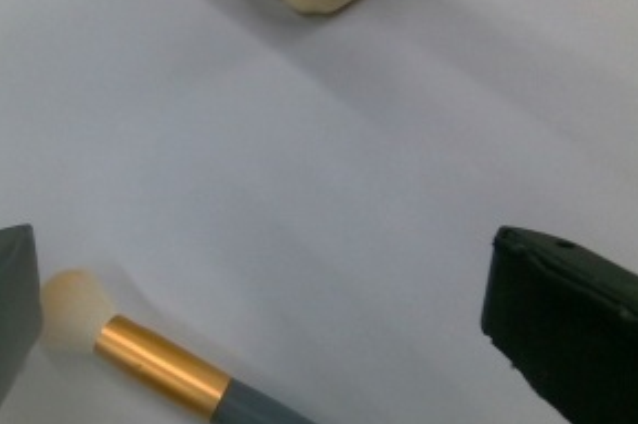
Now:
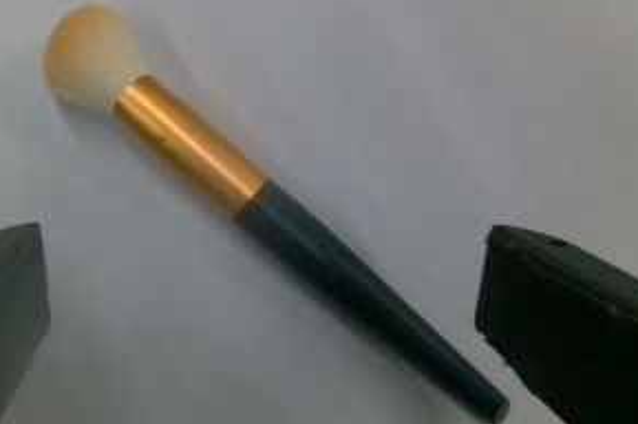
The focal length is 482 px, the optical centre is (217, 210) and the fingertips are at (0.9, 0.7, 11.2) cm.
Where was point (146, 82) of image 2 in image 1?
[117, 321]
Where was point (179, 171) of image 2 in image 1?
[156, 390]
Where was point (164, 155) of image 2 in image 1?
[141, 379]
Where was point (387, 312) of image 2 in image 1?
out of view
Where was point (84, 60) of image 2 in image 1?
[65, 316]
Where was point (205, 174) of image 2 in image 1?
[179, 389]
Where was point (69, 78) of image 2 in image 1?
[55, 333]
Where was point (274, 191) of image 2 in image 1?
[239, 387]
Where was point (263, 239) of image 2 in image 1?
out of view
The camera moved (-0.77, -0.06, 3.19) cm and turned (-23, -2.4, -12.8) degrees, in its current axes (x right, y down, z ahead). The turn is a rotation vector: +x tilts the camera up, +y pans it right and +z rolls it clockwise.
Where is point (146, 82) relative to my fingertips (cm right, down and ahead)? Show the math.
In image 1: (117, 321)
Lens distortion: small
Without the rotation = (117, 321) rotated by (23, 2.4, 12.8) degrees = (138, 104)
Disparity in y = 104 - 82 = 22 px
Pixels from centre = 104 - 210 = -106 px
Depth = (focal length * move down - pixels from centre * move ahead) / disparity = (482 * (-0.06) - (-106) * 3.19) / 22 = (-28.92 - (-338.14)) / 22 = 309.22 / 22 = 14.1 cm
Right of the camera = (x - centre x) * depth / focal length = (146 - 217) * 14.1 / 482 = -2.1 cm
Down from the camera = (y - centre y) * depth / focal length = (82 - 210) * 14.1 / 482 = -3.7 cm
Offset = (right, down, depth) - fingertips = (-2.1, -3.7, 14.1) - (0.9, 0.7, 11.2) = (-3.0, -4.4, 2.9) cm
If I closed now, would that point be between the fingertips? no
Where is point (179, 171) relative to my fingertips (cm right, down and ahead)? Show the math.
In image 1: (156, 390)
Lens distortion: small
Without the rotation = (156, 390) rotated by (23, 2.4, 12.8) degrees = (164, 175)
Disparity in x = 164 - 179 = -15 px
Pixels from centre = 164 - 217 = -53 px
Depth = (focal length * move right - pixels from centre * move ahead) / disparity = (482 * (-0.77) - (-53) * 3.19) / (-15) = (-371.14 - (-169.07)) / (-15) = -202.07 / (-15) = 13.5 cm
Right of the camera = (x - centre x) * depth / focal length = (179 - 217) * 13.5 / 482 = -1.1 cm
Down from the camera = (y - centre y) * depth / focal length = (171 - 210) * 13.5 / 482 = -1.1 cm
Offset = (right, down, depth) - fingertips = (-1.1, -1.1, 13.5) - (0.9, 0.7, 11.2) = (-2.0, -1.8, 2.3) cm
If I closed now, would that point be between the fingertips? no
